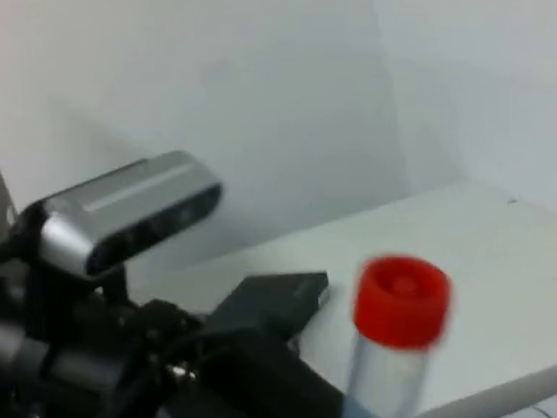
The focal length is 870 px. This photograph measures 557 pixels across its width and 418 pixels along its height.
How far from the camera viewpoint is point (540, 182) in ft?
3.784

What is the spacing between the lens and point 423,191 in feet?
5.132

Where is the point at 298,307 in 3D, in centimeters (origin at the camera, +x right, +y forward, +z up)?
(2.4, 103.7, -11.8)

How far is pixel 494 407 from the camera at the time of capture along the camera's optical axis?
0.823 metres

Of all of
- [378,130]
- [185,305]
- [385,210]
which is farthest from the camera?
[378,130]

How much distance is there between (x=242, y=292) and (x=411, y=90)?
537 mm

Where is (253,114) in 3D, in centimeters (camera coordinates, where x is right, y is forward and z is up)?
(-4.2, 151.5, 16.2)

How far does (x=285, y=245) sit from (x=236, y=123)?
0.910 ft

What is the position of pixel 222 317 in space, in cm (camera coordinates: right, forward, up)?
(-6.9, 105.6, -13.2)

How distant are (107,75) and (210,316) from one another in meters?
0.530

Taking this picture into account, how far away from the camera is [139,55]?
56.10 inches

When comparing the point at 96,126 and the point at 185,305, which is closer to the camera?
the point at 185,305

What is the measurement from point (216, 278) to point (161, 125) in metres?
0.335

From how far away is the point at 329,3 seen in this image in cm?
149.0

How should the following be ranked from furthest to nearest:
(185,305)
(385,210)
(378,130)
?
(378,130)
(385,210)
(185,305)

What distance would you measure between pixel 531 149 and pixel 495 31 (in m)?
0.161

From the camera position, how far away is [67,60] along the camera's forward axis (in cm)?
139.5

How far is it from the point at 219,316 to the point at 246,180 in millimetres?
516

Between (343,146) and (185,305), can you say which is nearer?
(185,305)

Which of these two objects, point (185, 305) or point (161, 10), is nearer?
point (185, 305)

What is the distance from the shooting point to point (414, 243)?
1.214 metres

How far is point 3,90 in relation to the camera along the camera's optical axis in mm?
1380

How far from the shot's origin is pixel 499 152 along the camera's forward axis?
1235mm
